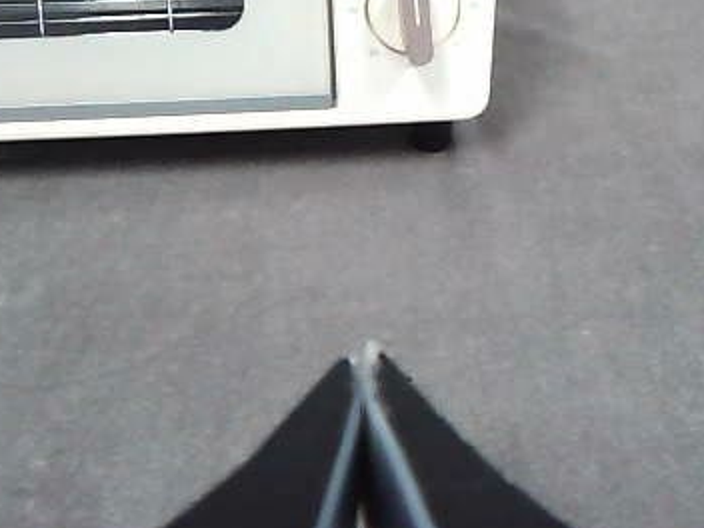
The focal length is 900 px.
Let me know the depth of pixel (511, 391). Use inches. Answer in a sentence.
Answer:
Pixel (511, 391) is at a depth of 11.4in.
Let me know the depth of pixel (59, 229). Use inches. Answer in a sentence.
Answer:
Pixel (59, 229) is at a depth of 14.1in.
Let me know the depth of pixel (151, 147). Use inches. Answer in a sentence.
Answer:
Pixel (151, 147) is at a depth of 16.1in.
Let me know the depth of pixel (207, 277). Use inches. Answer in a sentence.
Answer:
Pixel (207, 277) is at a depth of 13.2in.
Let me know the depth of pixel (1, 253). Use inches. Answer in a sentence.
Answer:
Pixel (1, 253) is at a depth of 13.6in.
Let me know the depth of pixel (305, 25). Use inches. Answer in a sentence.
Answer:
Pixel (305, 25) is at a depth of 13.7in.
